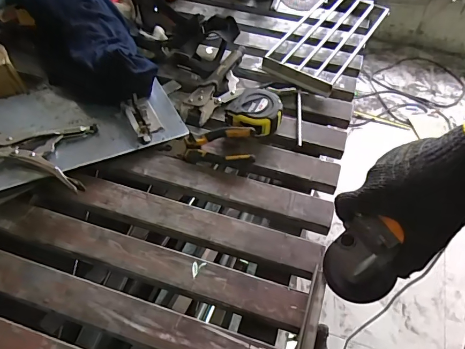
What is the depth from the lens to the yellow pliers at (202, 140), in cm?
61.8
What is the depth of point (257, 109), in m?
0.623
